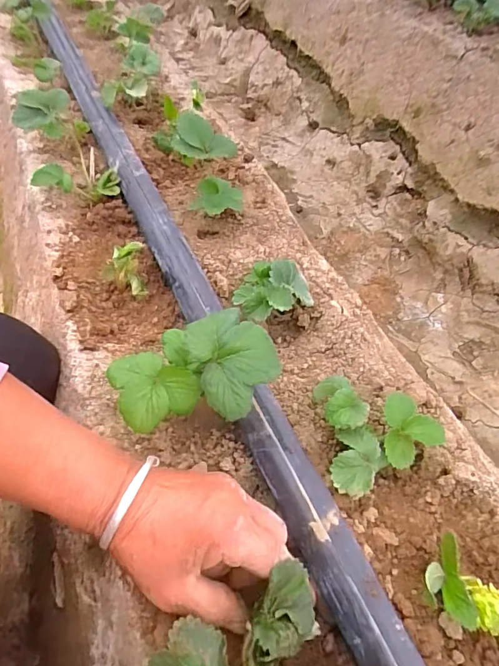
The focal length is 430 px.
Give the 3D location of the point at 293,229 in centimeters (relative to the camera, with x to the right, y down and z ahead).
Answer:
(5.5, -12.9, 54.0)

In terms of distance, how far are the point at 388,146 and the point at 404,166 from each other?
68mm

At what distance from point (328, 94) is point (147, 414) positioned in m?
1.05

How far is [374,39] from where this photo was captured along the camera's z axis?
38.20 inches

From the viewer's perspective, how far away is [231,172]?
1.910ft

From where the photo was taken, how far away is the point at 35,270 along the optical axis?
51.0 centimetres

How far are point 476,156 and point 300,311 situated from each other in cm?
59.1

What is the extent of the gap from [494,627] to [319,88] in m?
1.16

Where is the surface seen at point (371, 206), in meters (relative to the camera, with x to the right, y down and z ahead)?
(0.274, -0.283, 0.974)

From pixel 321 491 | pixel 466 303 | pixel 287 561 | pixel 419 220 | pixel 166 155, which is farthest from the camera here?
pixel 419 220

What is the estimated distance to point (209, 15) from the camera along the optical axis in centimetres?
143.3

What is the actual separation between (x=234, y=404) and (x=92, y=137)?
512mm

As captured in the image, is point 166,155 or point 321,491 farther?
point 166,155

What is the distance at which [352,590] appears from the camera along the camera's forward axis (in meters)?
0.27

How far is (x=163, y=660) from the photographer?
9.37 inches

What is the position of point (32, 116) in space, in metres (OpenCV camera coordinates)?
(-0.244, -0.243, 0.489)

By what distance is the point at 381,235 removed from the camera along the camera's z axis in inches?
36.58

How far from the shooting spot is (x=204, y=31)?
4.735 feet

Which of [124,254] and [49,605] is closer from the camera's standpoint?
[124,254]

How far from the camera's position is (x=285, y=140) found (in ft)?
3.66

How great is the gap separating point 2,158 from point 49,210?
24.1 cm

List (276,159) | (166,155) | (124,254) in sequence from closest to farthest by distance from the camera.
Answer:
(124,254)
(166,155)
(276,159)

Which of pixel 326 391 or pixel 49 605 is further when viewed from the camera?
pixel 49 605
